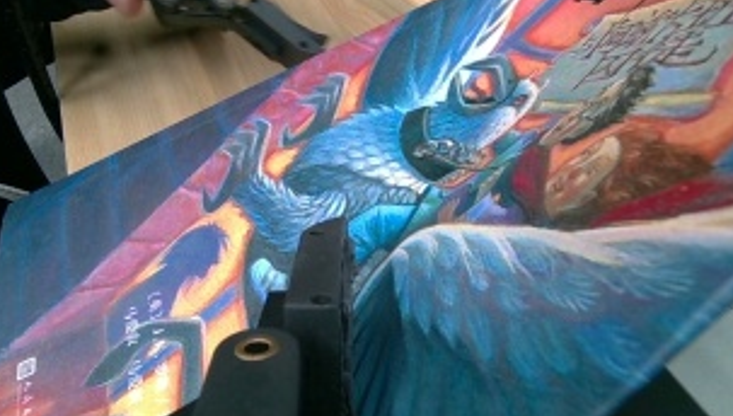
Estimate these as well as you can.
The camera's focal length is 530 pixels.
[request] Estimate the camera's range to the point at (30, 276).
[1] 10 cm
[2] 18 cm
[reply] 2
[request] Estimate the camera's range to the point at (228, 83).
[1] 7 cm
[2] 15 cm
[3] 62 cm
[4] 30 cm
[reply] 4
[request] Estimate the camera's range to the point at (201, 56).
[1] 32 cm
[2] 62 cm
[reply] 1
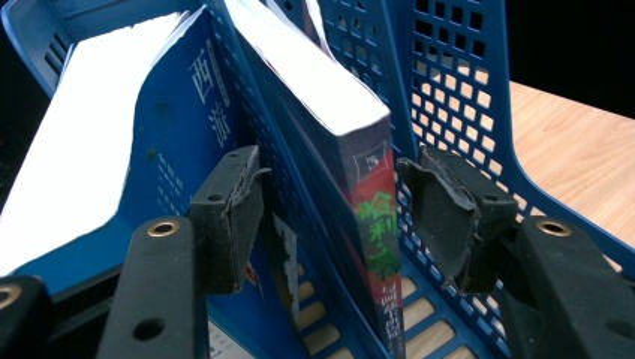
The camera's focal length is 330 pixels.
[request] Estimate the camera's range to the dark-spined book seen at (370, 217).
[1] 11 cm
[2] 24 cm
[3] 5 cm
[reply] 1
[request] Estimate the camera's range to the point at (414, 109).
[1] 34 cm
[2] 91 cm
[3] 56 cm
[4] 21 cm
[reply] 1
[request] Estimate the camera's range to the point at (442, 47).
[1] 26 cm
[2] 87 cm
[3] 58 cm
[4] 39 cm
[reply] 1
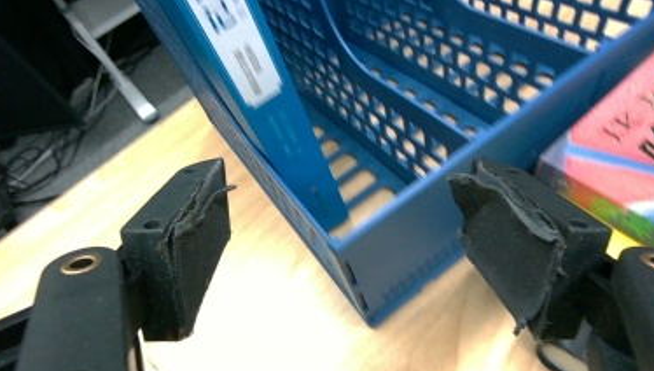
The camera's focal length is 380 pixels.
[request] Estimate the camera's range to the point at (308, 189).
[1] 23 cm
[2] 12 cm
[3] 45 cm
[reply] 1
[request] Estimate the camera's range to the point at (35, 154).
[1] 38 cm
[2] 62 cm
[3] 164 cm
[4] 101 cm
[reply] 3
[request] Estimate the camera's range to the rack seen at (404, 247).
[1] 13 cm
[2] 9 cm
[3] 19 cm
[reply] 3
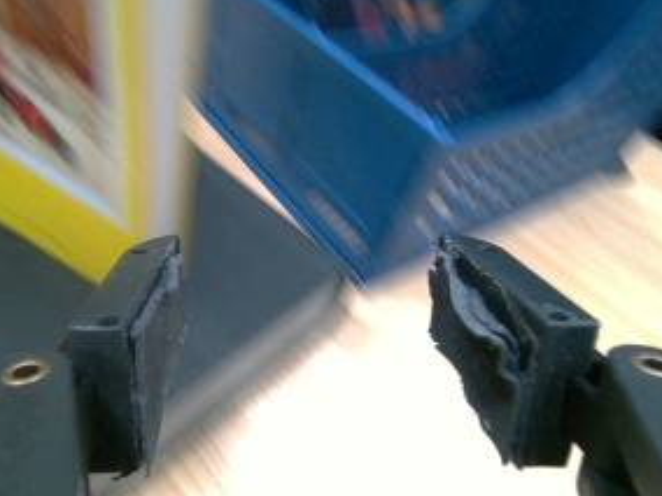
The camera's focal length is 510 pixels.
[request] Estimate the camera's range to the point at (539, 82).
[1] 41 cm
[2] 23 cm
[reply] 1
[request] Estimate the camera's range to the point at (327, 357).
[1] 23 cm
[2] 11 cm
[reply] 1
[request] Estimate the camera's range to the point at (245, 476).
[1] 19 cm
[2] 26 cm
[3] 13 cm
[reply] 1
